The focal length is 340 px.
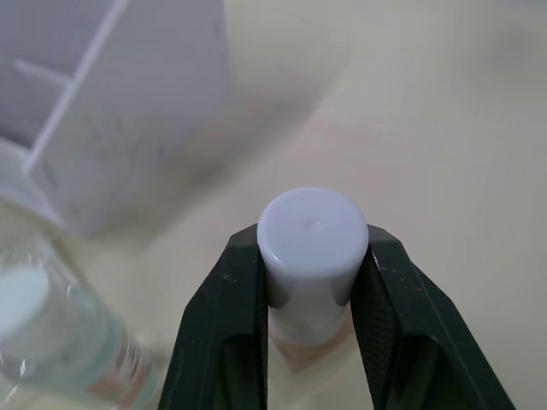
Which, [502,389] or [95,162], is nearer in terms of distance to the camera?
[502,389]

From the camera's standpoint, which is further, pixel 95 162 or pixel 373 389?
pixel 95 162

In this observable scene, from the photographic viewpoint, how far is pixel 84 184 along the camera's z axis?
209mm

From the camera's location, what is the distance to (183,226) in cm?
22.7

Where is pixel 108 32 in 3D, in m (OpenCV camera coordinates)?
(-0.091, -0.093, 0.184)

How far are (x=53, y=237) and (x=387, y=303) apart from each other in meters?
0.230

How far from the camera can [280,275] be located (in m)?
0.072

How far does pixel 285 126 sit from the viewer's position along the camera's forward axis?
0.961ft

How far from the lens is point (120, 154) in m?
0.226

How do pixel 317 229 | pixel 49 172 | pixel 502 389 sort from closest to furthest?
pixel 502 389
pixel 317 229
pixel 49 172

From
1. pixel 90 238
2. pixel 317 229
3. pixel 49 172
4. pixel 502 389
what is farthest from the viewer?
pixel 90 238

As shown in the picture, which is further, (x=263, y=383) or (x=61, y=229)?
(x=61, y=229)

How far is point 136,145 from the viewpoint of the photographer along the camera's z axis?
237 millimetres

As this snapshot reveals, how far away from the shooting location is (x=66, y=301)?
9.9 cm

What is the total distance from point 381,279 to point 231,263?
1.22 inches

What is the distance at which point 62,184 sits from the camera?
0.640ft

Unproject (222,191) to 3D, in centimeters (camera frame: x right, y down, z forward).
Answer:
(-3.8, -0.7, 24.6)

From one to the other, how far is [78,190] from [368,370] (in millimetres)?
200

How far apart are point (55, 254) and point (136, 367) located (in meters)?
0.114

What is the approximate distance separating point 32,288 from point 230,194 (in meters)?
0.160

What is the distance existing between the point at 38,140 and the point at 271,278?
165mm

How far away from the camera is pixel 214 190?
0.247m

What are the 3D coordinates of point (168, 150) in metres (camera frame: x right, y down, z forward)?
(-0.085, -0.041, 0.271)
